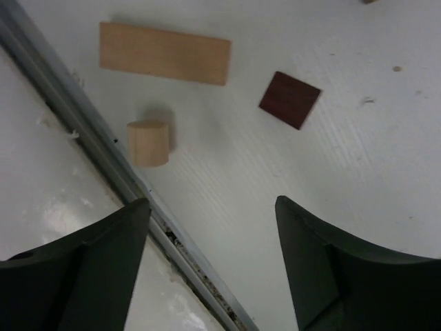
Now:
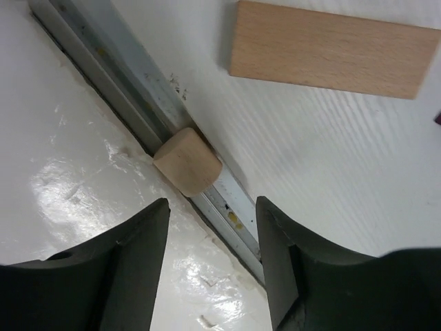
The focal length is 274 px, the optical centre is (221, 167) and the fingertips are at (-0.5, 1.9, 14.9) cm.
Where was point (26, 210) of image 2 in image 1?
out of view
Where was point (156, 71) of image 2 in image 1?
[64, 67]
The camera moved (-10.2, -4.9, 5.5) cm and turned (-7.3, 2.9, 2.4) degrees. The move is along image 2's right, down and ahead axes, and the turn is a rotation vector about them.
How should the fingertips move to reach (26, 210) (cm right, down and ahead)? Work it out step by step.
Match in image 1: out of view, so can't triangulate
Depth by eye ≈ 16.2 cm
Right of the camera ≈ -11.8 cm
Down from the camera ≈ 2.6 cm
Offset = (right, down, depth) − fingertips = (-11.8, 2.6, 16.2) − (-0.5, 1.9, 14.9) = (-11.3, 0.7, 1.3) cm
If I closed now, would that point be between the fingertips? no
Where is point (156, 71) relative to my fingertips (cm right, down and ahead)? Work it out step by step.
Match in image 1: (64, 67)
Lens distortion: small
With the camera's turn undone = (64, 67) rotated by (7.3, -2.9, -2.4) degrees = (30, 29)
Shift in x = 30 − 156 = -126 px
Pixels from centre = 30 − 221 = -191 px
Depth = (focal length × move right − pixels from centre × move ahead) / shift = (274 × (-10.2) − (-191) × 5.5) / (-126) = (-2794.8 − (-1050.5)) / (-126) = -1744.3 / (-126) = 13.8 cm
Right of the camera = (x − centre x) × depth / focal length = (156 − 221) × 13.8 / 274 = -3.3 cm
Down from the camera = (y − centre y) × depth / focal length = (71 − 167) × 13.8 / 274 = -4.8 cm
Offset = (right, down, depth) − fingertips = (-3.3, -4.8, 13.8) − (-0.5, 1.9, 14.9) = (-2.8, -6.7, -1.1) cm
If I closed now, would that point be between the fingertips? no
